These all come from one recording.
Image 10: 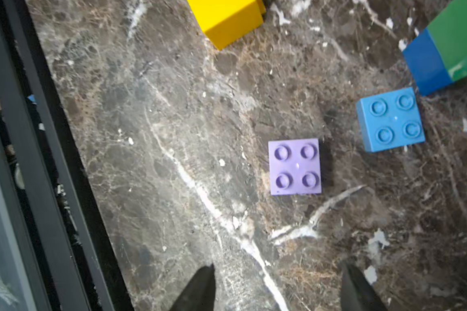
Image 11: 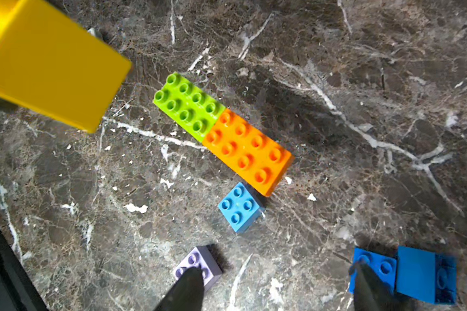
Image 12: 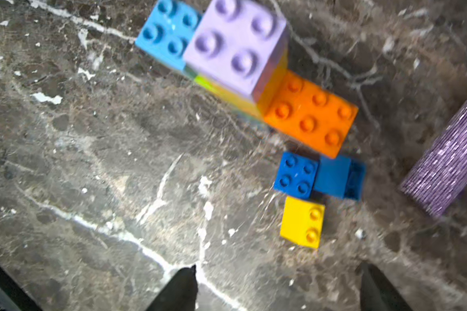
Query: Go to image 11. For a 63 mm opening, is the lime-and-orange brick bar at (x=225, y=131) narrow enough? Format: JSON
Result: {"result": true}
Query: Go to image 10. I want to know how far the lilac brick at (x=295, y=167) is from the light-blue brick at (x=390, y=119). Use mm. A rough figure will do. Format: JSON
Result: {"result_mm": 64}
